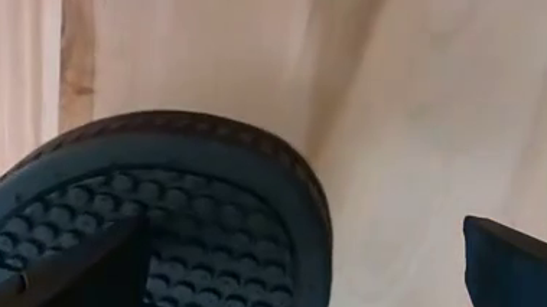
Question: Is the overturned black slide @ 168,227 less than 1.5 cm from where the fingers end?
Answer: no

